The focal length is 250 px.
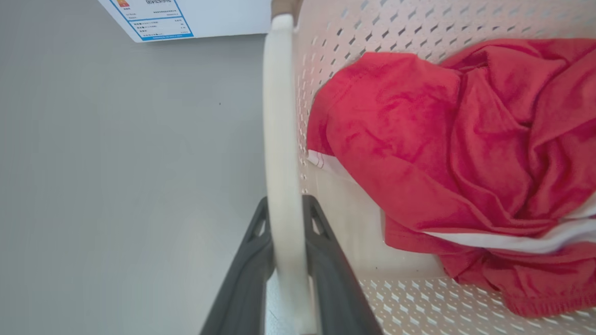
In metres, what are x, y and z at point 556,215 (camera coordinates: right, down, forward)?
(0.170, 0.032, 0.159)

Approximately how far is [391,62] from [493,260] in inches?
6.54

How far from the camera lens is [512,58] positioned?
173 millimetres

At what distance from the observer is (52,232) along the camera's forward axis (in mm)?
230

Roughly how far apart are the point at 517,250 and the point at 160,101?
1.031 ft

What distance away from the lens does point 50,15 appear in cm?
23.7

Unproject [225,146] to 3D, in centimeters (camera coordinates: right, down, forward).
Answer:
(-7.0, -2.1, 23.9)

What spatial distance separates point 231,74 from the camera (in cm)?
24.1

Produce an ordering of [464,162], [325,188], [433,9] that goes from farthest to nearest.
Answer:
[325,188], [464,162], [433,9]

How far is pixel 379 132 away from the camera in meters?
0.20

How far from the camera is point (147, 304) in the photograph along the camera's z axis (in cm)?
23.0

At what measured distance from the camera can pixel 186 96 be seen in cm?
23.9

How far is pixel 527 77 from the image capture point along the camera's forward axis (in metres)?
0.17

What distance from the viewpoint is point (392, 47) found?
0.624 feet

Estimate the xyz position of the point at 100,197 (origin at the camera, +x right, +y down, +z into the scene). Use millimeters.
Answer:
(-192, 29, 233)

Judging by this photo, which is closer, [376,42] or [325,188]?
[376,42]

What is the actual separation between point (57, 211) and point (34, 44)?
17.5 cm

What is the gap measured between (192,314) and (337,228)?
0.522 feet

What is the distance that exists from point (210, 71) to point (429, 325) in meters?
0.27

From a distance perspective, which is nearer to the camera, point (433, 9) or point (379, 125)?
point (433, 9)

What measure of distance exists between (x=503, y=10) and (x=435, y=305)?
0.21 m

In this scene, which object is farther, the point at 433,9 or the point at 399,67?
the point at 399,67

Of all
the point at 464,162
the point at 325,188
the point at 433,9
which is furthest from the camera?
the point at 325,188
